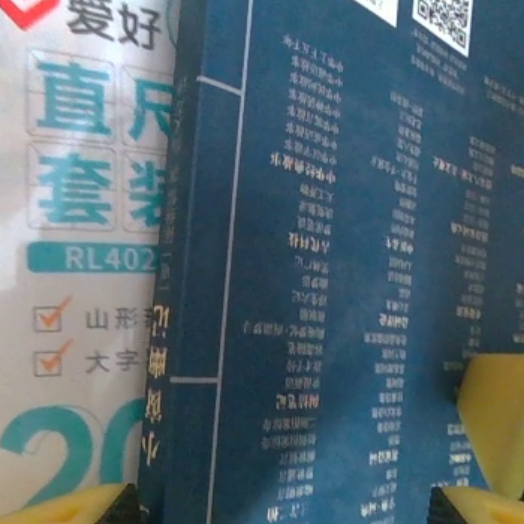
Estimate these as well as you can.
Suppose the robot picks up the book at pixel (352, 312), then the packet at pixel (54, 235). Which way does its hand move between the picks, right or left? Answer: left
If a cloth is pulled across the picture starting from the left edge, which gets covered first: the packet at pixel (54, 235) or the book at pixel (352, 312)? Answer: the packet
